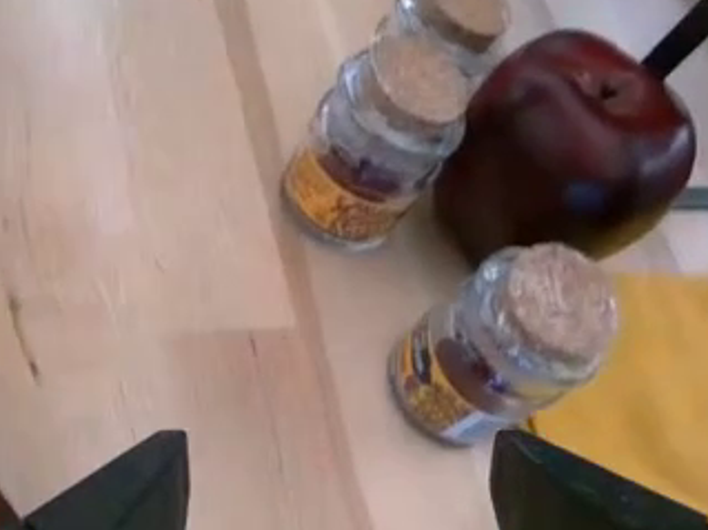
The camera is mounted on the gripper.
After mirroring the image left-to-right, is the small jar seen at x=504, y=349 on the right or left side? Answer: left
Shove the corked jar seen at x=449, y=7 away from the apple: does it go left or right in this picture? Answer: left
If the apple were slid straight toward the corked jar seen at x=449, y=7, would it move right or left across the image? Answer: left
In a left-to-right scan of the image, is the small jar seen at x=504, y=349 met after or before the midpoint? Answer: after
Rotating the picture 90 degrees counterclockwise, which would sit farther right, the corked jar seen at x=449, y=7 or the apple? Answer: the apple
